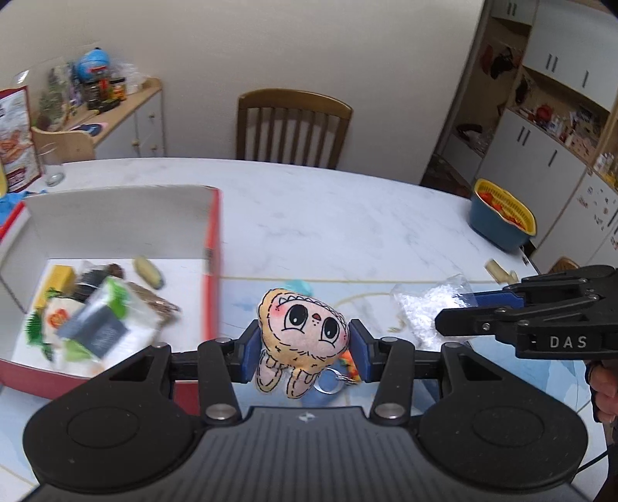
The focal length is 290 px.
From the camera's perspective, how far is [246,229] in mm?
420

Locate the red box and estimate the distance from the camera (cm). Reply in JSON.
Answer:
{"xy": [211, 270], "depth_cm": 23.2}

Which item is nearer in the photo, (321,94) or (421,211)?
(421,211)

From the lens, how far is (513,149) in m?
1.850

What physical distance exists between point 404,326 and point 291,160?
1.006 m

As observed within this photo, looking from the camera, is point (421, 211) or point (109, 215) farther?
point (421, 211)

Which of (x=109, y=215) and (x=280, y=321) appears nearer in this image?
(x=280, y=321)

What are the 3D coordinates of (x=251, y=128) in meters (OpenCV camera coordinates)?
(-0.217, -0.515, 1.069)

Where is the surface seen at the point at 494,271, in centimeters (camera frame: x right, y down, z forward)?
(34.8, 2.7, 44.9)

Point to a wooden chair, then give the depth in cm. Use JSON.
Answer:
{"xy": [293, 128], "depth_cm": 112.4}

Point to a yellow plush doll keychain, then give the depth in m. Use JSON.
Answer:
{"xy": [303, 331], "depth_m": 0.133}

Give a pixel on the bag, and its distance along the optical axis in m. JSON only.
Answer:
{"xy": [425, 309], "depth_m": 0.198}

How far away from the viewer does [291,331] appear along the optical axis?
0.132 metres

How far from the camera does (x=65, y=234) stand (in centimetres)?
28.4

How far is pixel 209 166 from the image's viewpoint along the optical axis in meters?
0.531

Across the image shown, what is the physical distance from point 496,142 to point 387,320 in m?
2.592

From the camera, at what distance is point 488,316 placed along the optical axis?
5.71 inches

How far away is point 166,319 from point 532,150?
2.567 metres

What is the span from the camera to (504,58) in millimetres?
1926

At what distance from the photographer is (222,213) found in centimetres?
43.6

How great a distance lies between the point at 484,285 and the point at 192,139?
119.3 centimetres
